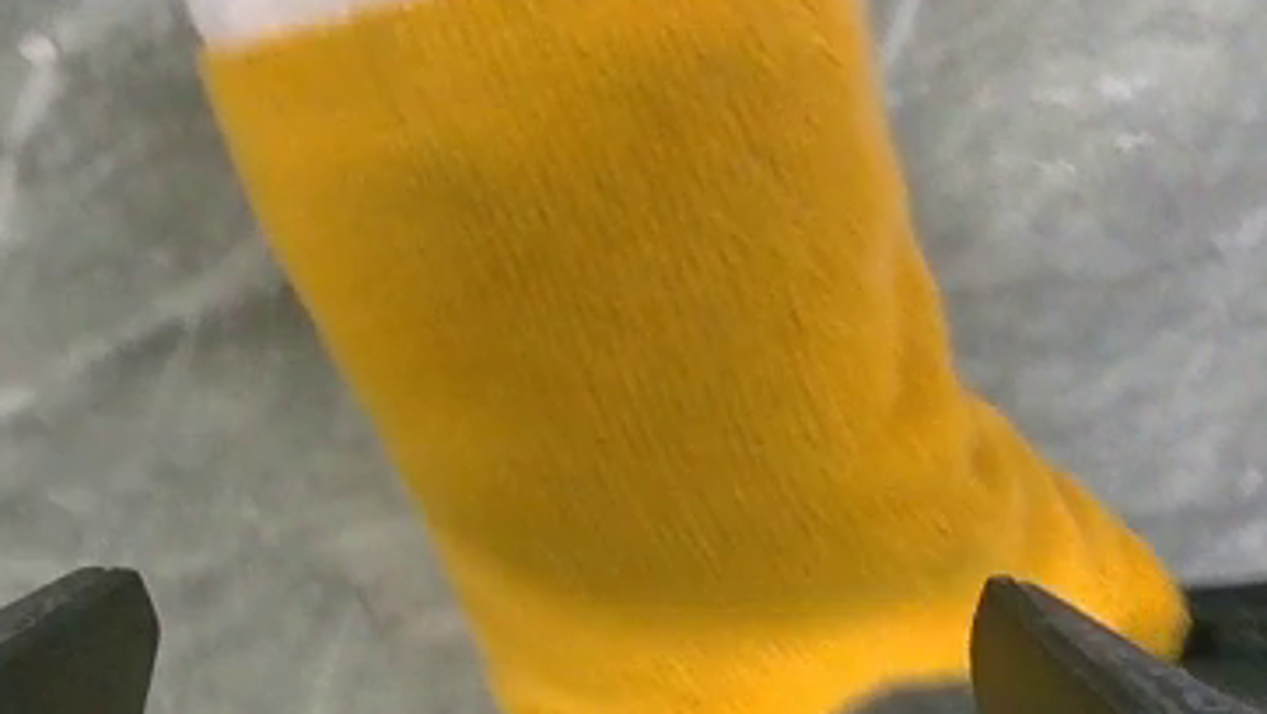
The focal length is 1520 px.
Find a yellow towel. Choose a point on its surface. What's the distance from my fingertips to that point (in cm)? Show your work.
Where the fingertips would meet: pixel (556, 604), depth ≈ 14.9 cm
Yellow towel: pixel (544, 92), depth ≈ 14.7 cm
Forward = object depth - fingertip depth = 14.7 - 14.9 = -0.2 cm
Right of the fingertips ≈ -0.1 cm
Down from the fingertips ≈ -5.0 cm
Total distance = √(forward² + right² + down²) = √((-0.2)² + (-0.1)² + (-5.0)²) = 5.0 cm
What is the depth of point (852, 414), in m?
0.17
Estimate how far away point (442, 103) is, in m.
0.15
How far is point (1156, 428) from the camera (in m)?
0.28
